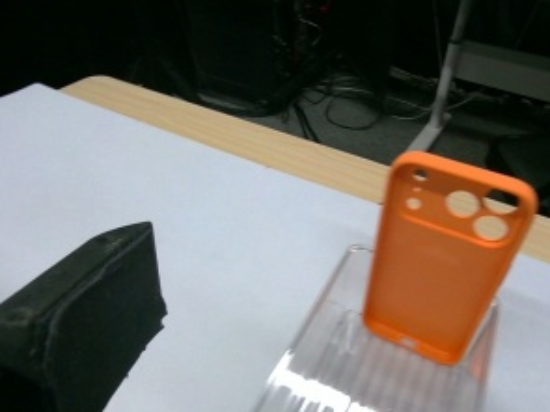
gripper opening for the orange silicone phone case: 7.5 cm
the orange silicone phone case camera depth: 23.3 cm
